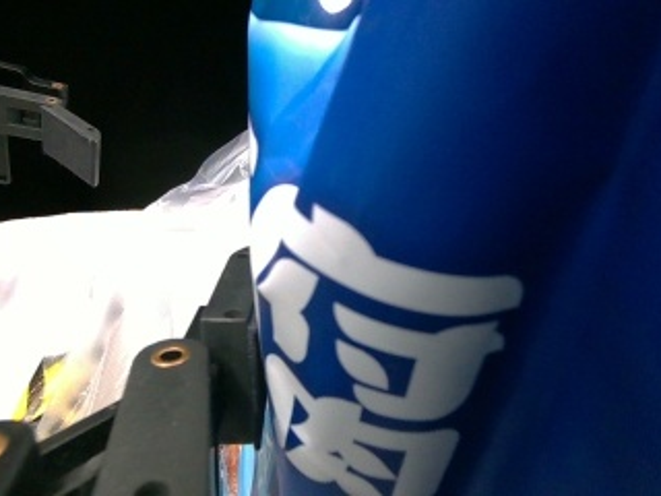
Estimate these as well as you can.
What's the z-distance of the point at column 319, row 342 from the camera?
5.8 cm
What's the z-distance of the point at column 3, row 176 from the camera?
22.0 cm
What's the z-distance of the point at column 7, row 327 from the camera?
23.8 cm
